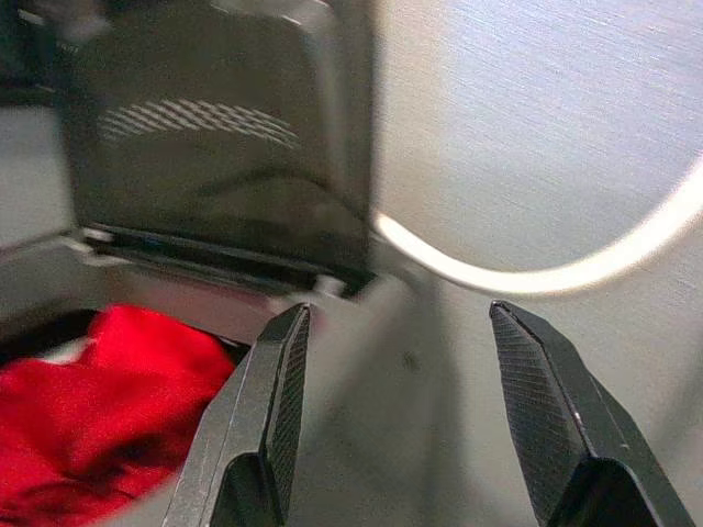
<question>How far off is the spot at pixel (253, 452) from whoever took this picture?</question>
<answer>around 67 mm</answer>
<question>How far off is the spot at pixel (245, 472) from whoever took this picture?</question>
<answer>around 69 mm</answer>
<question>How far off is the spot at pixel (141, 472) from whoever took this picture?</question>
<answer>around 339 mm</answer>
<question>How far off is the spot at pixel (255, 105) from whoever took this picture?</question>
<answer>around 387 mm</answer>
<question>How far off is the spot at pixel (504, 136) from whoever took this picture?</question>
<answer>around 429 mm</answer>
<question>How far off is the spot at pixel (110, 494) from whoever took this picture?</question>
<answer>around 326 mm</answer>
